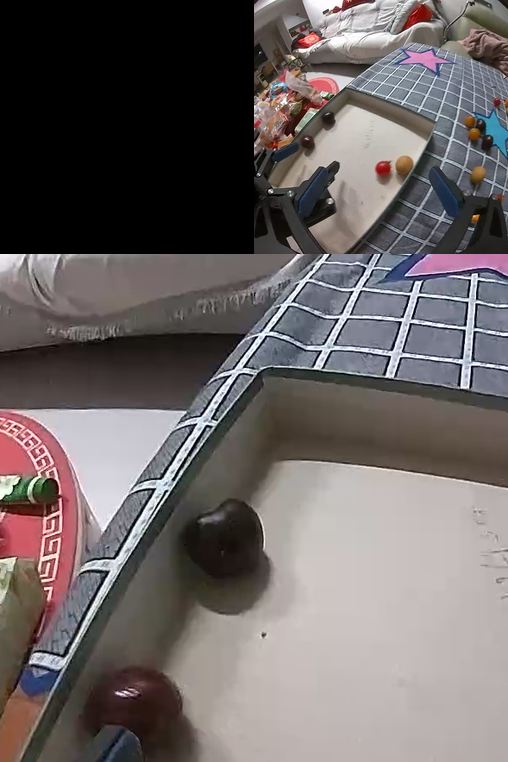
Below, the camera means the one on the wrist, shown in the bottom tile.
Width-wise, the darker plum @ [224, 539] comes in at 0.026 m.
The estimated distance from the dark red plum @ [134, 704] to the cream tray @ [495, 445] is 0.163 m.
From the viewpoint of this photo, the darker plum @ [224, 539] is 0.176 m away.
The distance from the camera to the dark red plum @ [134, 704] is 0.139 m.
